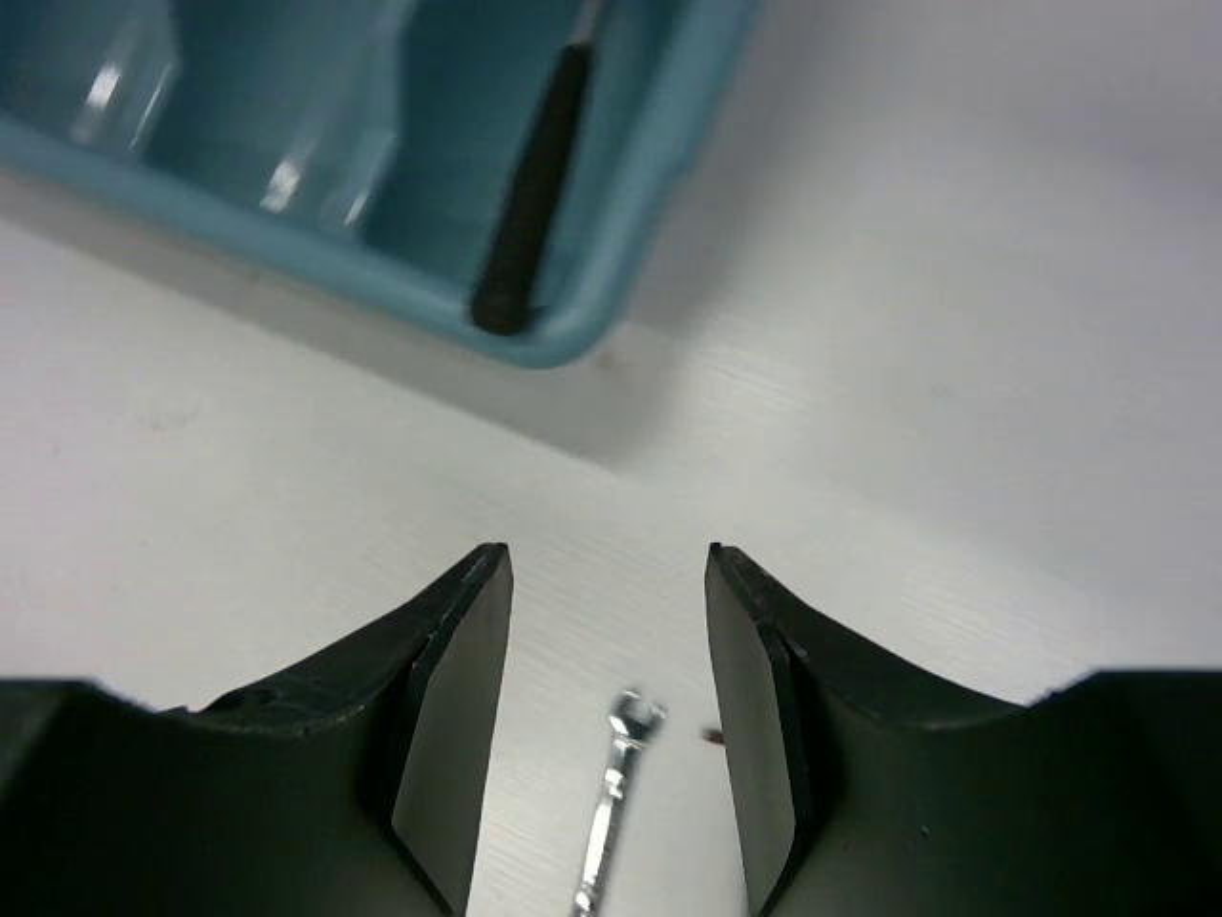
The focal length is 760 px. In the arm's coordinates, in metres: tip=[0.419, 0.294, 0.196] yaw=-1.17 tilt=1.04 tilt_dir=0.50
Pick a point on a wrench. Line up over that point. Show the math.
Wrench: at (634, 721)
Spot straight below the gripper: (684, 578)
Gap right in the picture ~ -0.024 m
Gap up in the picture ~ -0.061 m
Picture right, in the arm's axes = (cos(yaw), sin(yaw)) = (cos(-1.17), sin(-1.17)) = (0.390, -0.921)
Picture up, in the arm's axes = (-sin(yaw), cos(yaw)) = (0.921, 0.390)
Move = gap right * picture right + gap up * picture up = -0.024 * (0.390, -0.921) + (-0.061) * (0.921, 0.390) = (-0.066, -0.002) m
New position = tip + move = (0.419, 0.294) + (-0.066, -0.002) = (0.353, 0.292) m
Length of the move = sqrt((-0.066)**2 + (-0.002)**2) = 0.066 m
Lined up before the move (within 0.02 m)? 0.066 >= 0.02, so no
